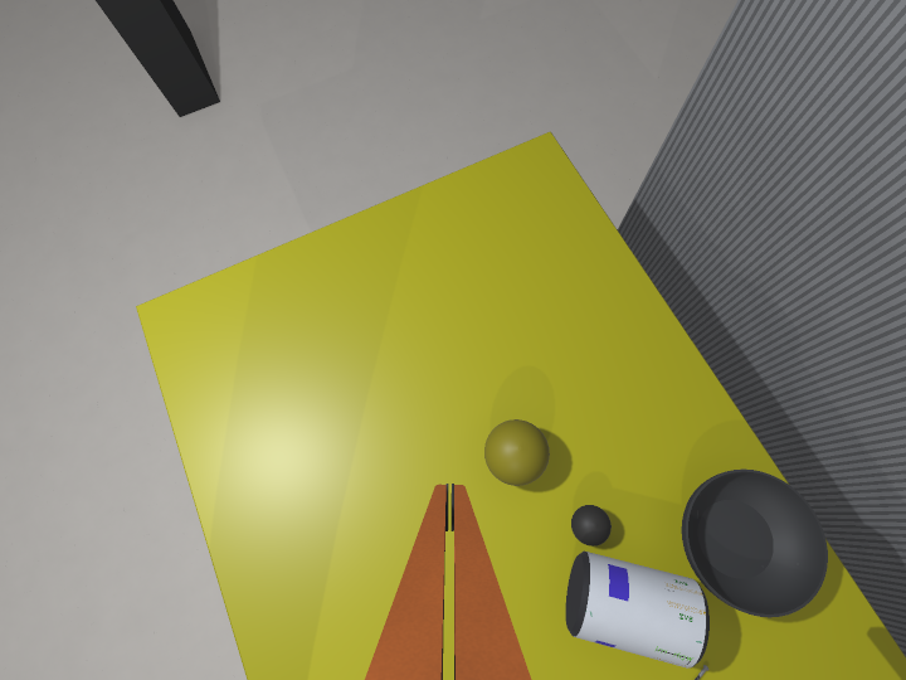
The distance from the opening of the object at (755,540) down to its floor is 39 mm.
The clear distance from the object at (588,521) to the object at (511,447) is 50 mm.
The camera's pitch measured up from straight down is 19 degrees.
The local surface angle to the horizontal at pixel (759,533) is 0 degrees.
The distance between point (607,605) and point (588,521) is 77 mm.
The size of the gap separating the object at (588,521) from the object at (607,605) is 8 mm.
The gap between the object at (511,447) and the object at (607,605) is 79 mm.
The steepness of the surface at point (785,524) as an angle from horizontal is 42 degrees.
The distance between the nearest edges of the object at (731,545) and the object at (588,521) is 66 mm.
